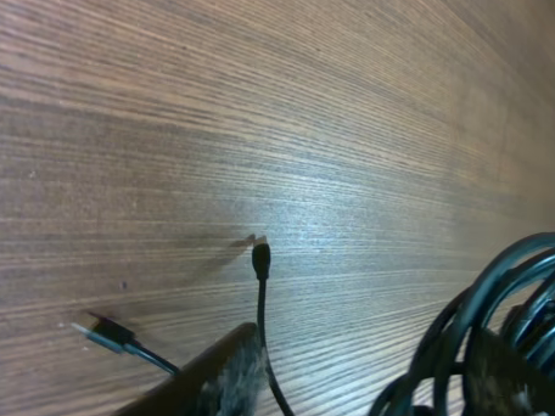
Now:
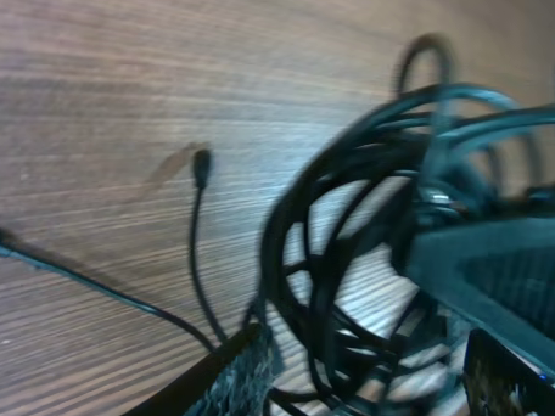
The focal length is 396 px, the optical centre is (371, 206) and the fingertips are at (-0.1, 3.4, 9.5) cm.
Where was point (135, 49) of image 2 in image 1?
[239, 107]
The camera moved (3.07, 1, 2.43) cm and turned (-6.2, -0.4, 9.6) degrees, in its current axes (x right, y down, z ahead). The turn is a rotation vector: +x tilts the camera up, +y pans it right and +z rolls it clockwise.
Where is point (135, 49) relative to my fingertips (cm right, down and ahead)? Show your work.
Same point in image 1: (239, 107)
Lens distortion: small
Corrected for the turn = (239, 107) rotated by (6.2, 0.4, -9.6) degrees = (219, 85)
Disparity in x = 219 - 135 = 84 px
Pixels from centre = 219 - 371 = -152 px
Depth = (focal length * move right - pixels from centre * move ahead) / disparity = (396 * 3.07 - (-152) * 2.43) / 84 = (1215.72 - (-369.36)) / 84 = 1585.08 / 84 = 18.9 cm
Right of the camera ~ -11.4 cm
Down from the camera ~ -7.6 cm
From the fingertips = (right, down, depth) - fingertips = (-11.4, -7.6, 18.9) - (-0.1, 3.4, 9.5) = (-11.3, -11.0, 9.4) cm
If I closed now, would that point be between the fingertips? no
